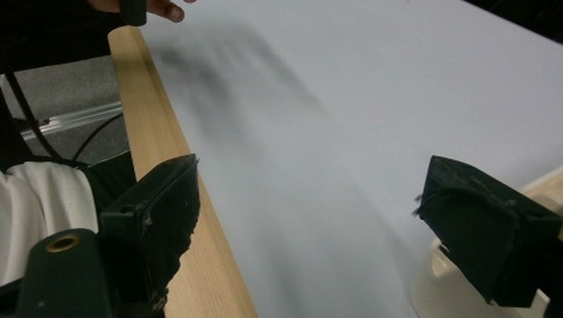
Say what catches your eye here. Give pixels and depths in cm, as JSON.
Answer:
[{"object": "rack", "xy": [436, 284], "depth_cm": 14.1}, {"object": "bare mat", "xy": [345, 119], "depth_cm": 29.4}]

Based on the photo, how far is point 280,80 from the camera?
336 millimetres

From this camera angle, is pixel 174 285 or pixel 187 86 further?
pixel 187 86

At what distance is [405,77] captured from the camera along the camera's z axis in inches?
13.27

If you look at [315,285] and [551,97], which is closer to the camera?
[315,285]

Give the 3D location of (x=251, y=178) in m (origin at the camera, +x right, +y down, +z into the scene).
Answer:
(-0.025, 0.016, 0.249)

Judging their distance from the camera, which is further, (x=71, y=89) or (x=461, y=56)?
(x=71, y=89)

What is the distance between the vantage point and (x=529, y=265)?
0.214 feet

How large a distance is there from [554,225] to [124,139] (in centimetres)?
121.9

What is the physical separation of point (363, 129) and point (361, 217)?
0.10 m

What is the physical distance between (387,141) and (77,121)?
1.27 metres

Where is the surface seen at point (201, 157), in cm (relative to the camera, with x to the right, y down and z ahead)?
(-7.3, -0.3, 26.5)

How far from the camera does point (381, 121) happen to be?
0.957 ft

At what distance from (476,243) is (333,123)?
22.3cm

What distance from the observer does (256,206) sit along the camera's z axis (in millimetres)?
232

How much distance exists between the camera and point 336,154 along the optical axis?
0.27 m

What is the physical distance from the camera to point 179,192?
8.0 cm

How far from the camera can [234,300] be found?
20.5 cm
